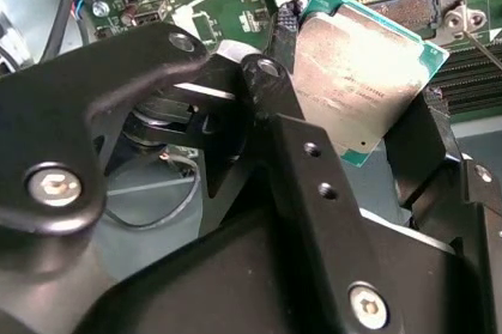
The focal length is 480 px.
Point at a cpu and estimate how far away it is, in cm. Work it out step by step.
Location: (357, 70)
Endpoints: (295, 50), (403, 109)
Apparent size = √((403 - 295)² + (109 - 50)²) = 123 px
Actual size ≈ 3.9 cm
Distance from the camera = focal length × actual size / apparent size = 480 × 3.9 / 123 = 15.2 cm
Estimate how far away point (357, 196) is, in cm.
24.9
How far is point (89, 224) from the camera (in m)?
0.061
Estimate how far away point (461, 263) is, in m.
0.093
